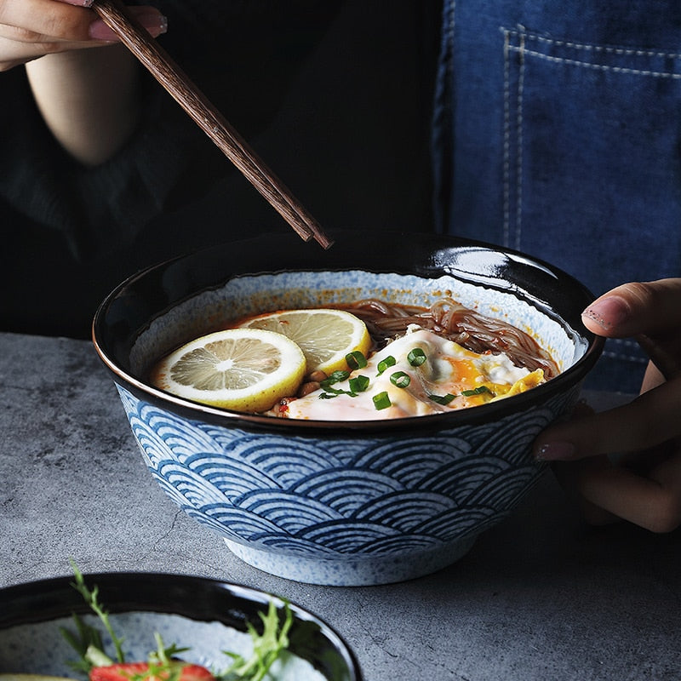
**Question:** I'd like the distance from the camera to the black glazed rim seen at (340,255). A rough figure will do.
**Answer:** 63 centimetres

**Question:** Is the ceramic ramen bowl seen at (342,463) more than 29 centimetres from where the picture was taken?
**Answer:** yes

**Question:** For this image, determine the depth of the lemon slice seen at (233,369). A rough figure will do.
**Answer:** 56 centimetres

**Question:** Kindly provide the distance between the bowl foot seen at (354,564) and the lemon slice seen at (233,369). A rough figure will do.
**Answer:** 10 centimetres

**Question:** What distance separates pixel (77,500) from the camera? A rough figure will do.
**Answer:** 60 centimetres

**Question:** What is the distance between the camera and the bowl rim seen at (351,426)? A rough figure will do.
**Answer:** 47 centimetres

